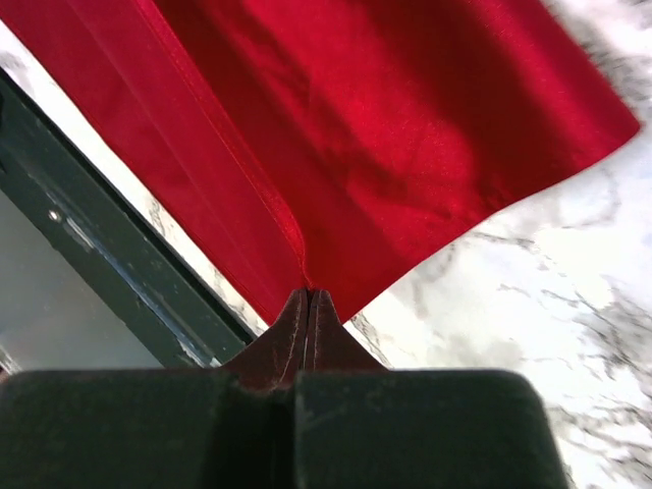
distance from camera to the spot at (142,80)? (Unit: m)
Approximately 0.249 m.

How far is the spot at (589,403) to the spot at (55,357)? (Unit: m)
The distance is about 0.611 m.

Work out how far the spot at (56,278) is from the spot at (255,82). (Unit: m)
Straight line: 0.362 m.

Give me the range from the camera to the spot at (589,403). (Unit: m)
Depth: 0.199 m.

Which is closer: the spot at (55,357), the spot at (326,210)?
The spot at (326,210), by the look of it.

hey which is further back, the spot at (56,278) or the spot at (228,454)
The spot at (56,278) is more distant.

